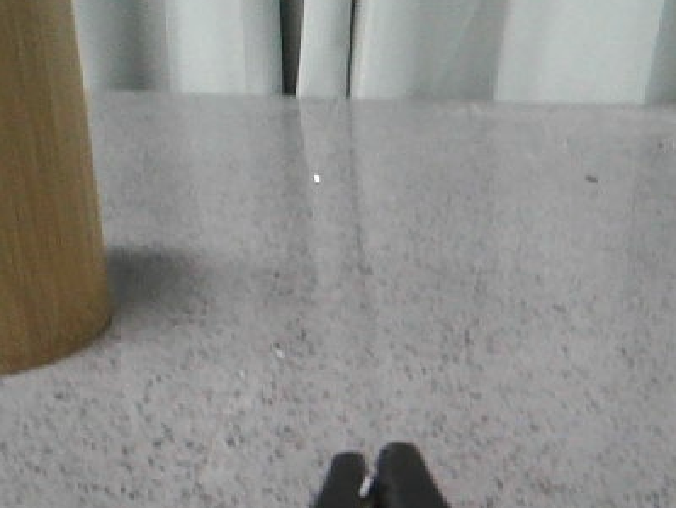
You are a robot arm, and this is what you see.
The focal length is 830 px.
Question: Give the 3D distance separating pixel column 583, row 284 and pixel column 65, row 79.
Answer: 22.2 cm

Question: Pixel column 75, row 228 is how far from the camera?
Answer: 29.2 cm

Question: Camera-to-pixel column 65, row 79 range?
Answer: 27.7 cm

